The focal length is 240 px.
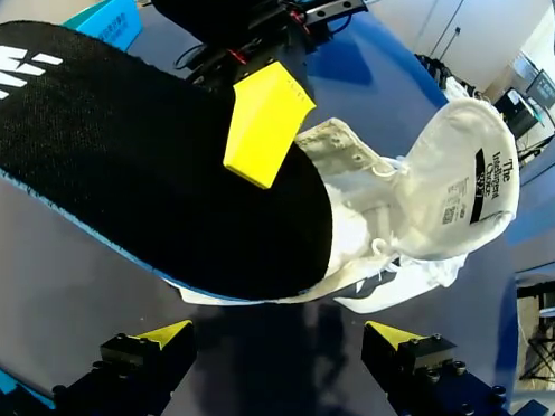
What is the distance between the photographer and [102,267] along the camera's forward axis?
0.190m

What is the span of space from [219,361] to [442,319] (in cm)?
23.3

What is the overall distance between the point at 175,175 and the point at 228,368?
178mm

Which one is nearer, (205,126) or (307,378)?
(205,126)

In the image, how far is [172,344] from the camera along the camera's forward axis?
0.238 ft

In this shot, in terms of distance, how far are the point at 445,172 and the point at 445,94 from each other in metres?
2.264

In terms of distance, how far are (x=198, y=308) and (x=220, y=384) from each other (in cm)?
7.3

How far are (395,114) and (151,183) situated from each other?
0.342 metres

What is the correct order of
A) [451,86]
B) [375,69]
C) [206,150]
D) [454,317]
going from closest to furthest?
[206,150]
[454,317]
[375,69]
[451,86]

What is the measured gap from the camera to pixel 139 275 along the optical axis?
0.192 meters

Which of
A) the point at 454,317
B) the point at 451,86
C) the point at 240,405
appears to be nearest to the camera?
the point at 240,405

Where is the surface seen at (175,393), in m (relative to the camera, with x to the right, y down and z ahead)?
(-0.095, 0.164, 0.151)

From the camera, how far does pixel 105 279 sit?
186mm

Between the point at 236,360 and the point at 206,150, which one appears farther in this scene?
the point at 236,360

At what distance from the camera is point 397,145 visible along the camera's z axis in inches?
10.71

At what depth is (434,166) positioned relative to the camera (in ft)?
0.324

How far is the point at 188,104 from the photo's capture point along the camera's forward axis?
0.071 metres

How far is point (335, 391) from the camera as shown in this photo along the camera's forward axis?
0.528ft

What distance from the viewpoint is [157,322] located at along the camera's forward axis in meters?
0.176

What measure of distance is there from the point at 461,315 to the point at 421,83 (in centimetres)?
40.7

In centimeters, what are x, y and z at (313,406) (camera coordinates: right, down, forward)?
(3.3, 17.6, 15.4)

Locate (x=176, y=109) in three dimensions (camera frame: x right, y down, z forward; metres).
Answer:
(-0.032, -0.033, 0.067)

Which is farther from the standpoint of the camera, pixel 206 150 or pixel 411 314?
pixel 411 314
